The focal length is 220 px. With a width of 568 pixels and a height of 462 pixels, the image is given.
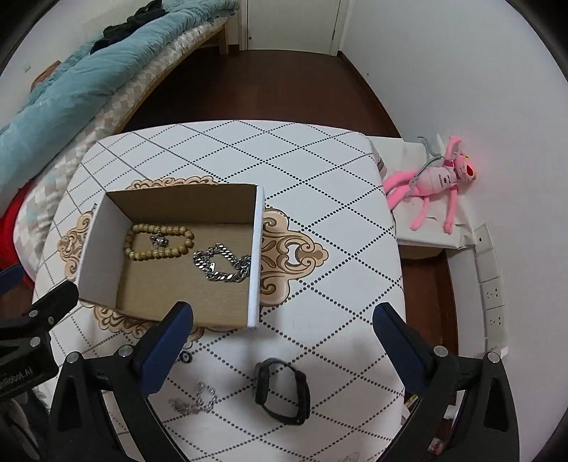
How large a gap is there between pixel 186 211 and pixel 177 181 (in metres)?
0.081

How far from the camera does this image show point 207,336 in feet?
0.646

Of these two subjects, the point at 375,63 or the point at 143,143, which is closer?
the point at 143,143

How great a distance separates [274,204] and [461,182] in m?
0.650

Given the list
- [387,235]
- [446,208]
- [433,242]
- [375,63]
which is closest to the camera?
[387,235]

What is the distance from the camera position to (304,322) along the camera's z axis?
210 millimetres

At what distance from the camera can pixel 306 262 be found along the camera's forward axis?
9.25 inches

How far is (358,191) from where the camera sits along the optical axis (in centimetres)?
27.8

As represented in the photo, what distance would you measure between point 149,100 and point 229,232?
4.892 feet

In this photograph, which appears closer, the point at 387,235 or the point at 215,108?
the point at 387,235

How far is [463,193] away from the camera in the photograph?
52.7 cm

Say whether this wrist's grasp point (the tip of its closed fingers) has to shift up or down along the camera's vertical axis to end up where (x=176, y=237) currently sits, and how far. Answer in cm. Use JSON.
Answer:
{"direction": "up", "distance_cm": 4.1}

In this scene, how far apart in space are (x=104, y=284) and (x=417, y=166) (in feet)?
2.852

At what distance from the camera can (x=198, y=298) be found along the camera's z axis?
21.0 cm

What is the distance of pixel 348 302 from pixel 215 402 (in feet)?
0.576

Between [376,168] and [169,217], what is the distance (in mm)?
294

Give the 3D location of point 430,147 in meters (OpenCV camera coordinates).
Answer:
(0.550, -0.348, 0.619)

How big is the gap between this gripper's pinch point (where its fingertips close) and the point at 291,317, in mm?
91

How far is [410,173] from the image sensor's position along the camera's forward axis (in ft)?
1.997

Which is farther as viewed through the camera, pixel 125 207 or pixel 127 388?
pixel 125 207

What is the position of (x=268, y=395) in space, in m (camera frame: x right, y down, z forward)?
(-0.013, 0.151, 0.178)

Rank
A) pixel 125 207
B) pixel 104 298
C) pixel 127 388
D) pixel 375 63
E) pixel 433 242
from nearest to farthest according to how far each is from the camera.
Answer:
pixel 127 388, pixel 104 298, pixel 125 207, pixel 433 242, pixel 375 63

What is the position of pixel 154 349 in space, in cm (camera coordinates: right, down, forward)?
(-4.8, 4.1, 6.6)

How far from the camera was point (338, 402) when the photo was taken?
0.579 ft

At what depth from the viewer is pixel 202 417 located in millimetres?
160

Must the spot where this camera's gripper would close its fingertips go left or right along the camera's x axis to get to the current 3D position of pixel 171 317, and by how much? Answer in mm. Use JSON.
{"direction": "left", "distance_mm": 50}

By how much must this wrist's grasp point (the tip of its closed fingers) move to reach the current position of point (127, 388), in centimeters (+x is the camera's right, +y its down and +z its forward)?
(-5.0, 1.0, -8.6)
